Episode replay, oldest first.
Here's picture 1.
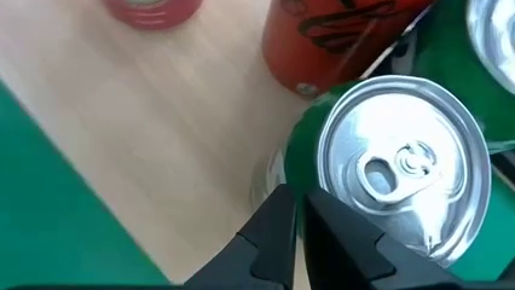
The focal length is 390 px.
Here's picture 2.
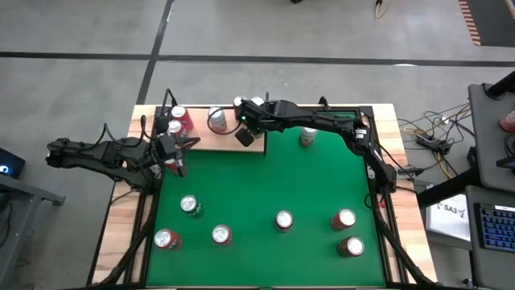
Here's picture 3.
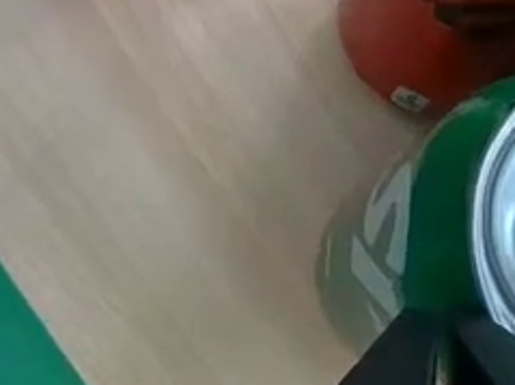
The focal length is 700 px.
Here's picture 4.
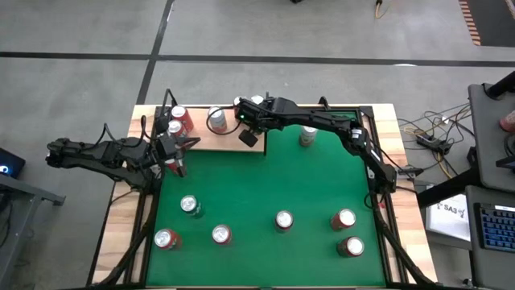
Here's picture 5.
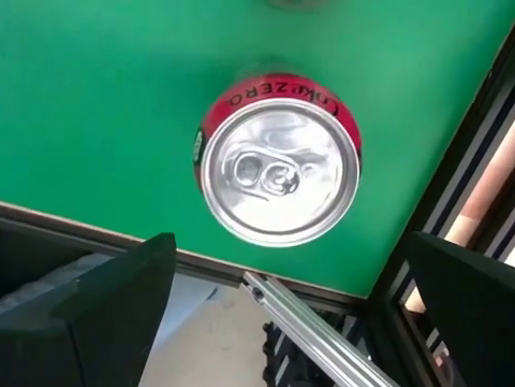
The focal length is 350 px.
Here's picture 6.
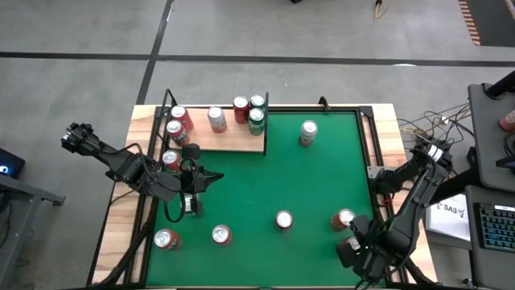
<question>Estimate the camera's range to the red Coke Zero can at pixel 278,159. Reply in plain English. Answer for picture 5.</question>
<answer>The red Coke Zero can at pixel 278,159 sits about 0.121 m away.</answer>
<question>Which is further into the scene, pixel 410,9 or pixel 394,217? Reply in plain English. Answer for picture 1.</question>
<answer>Probably pixel 410,9.</answer>
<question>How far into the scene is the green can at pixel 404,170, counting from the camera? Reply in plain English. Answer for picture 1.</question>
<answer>0.112 m from the camera.</answer>
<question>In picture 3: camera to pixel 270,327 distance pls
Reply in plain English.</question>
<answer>Maybe 0.216 m.</answer>
